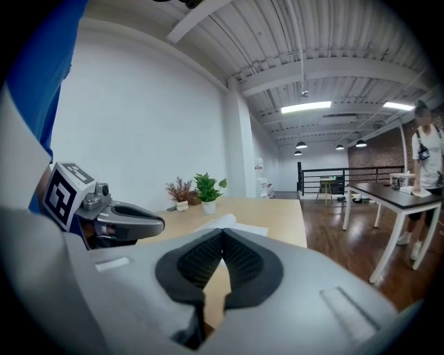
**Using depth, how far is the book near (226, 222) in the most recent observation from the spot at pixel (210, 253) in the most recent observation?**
0.438 m

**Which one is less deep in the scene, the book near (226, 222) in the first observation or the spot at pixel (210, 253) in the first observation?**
the spot at pixel (210, 253) in the first observation

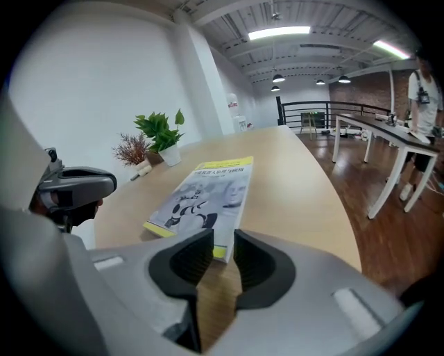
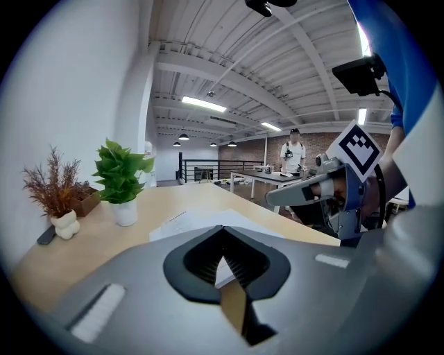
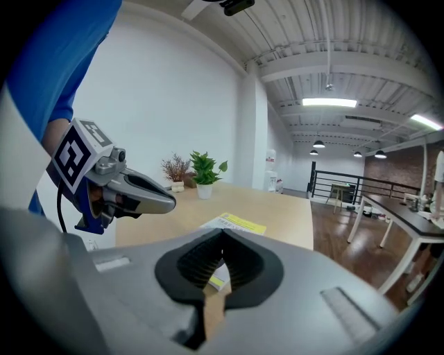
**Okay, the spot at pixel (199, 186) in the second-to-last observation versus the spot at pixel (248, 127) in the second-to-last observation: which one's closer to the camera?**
the spot at pixel (199, 186) in the second-to-last observation

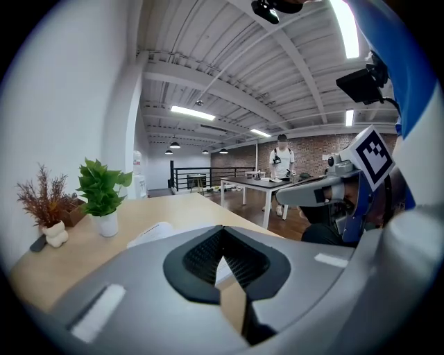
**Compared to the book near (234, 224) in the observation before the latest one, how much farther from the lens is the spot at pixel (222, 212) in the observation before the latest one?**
0.122 m

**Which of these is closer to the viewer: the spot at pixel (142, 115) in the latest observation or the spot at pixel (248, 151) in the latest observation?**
the spot at pixel (142, 115) in the latest observation

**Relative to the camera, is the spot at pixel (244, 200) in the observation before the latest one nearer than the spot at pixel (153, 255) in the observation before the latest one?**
no

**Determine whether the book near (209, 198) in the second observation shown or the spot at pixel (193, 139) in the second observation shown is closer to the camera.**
the book near (209, 198) in the second observation shown

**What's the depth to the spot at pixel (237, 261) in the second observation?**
0.090 m

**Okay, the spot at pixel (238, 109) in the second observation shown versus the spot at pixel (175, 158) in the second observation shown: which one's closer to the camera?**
the spot at pixel (175, 158) in the second observation shown

